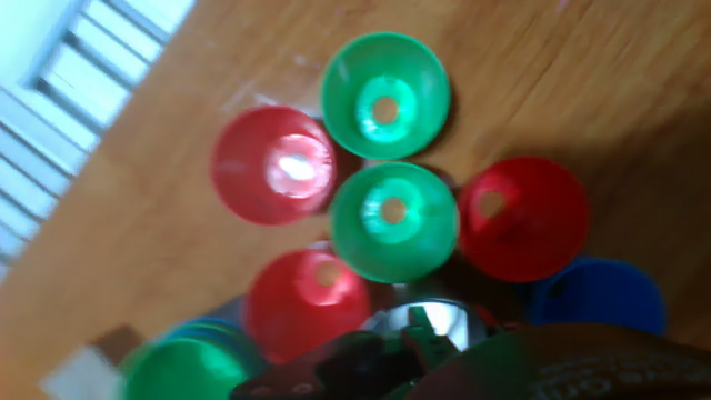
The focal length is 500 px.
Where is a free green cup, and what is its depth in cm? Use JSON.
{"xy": [393, 239], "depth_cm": 40.0}
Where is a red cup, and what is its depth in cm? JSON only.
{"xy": [272, 168], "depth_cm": 40.2}
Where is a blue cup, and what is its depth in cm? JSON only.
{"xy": [601, 292], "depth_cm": 35.1}
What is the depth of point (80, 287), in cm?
41.8
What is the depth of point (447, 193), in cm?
30.5
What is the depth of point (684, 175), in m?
0.38
